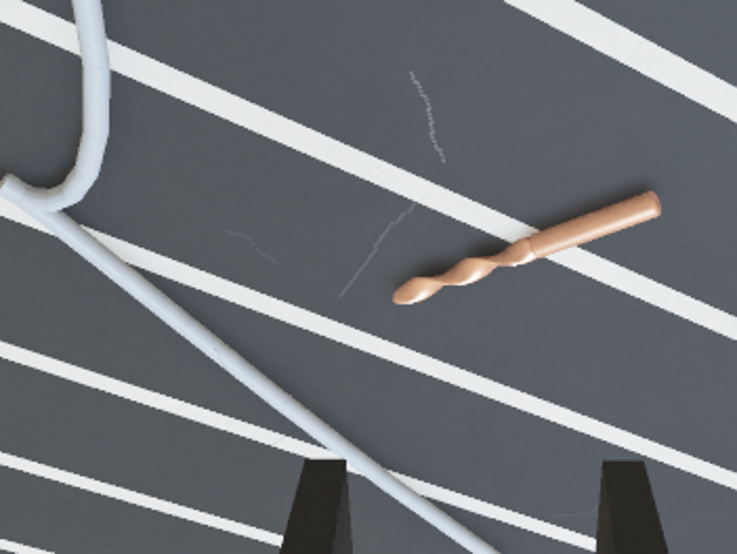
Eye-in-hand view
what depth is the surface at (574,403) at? ~29.0 cm.
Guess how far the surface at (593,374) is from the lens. ~28.0 cm.
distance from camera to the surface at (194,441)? ~31.7 cm.
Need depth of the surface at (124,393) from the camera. ~30.2 cm.
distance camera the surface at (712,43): ~20.6 cm.
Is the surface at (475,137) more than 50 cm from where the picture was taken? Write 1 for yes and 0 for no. 0
